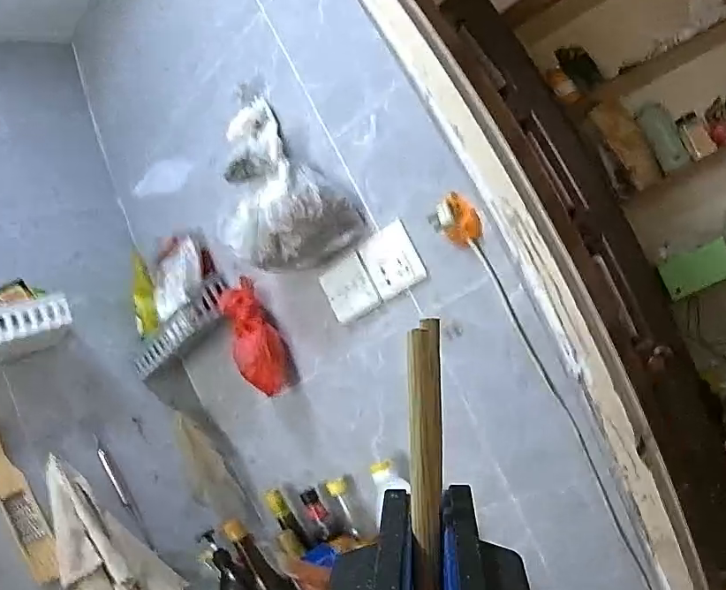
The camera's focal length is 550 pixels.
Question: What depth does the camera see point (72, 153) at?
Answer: 1.141 metres

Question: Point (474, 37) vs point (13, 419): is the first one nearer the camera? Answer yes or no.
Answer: No

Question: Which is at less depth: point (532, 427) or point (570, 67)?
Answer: Point (532, 427)

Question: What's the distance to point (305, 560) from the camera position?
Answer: 0.817 metres

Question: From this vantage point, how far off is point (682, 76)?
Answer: 1.567 metres

